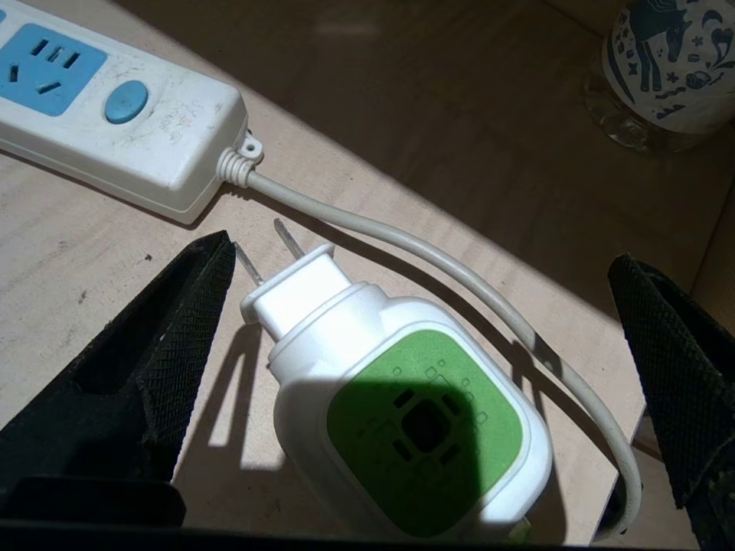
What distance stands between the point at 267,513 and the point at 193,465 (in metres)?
0.03

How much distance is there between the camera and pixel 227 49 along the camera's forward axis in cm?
24.3

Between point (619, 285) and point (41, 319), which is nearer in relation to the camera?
point (619, 285)

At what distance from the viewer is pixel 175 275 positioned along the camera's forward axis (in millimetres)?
96

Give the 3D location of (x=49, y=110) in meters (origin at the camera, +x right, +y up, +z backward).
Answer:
(-0.118, 0.061, -0.184)

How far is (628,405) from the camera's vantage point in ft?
0.66

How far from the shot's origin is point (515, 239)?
22.3 cm

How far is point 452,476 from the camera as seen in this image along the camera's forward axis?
0.328 ft

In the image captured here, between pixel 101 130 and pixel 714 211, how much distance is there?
282 mm

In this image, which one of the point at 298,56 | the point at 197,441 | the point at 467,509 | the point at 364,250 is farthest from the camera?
the point at 298,56

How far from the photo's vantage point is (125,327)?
83mm

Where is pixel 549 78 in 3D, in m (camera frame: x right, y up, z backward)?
(0.098, 0.107, -0.263)

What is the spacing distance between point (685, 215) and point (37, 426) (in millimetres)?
271

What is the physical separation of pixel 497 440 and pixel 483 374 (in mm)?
14

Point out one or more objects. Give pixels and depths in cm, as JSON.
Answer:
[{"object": "power strip", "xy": [68, 99], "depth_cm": 18.6}]

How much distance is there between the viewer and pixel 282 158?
0.23 m

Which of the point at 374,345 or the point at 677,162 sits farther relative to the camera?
the point at 677,162

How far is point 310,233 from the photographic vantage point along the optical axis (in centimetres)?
21.1
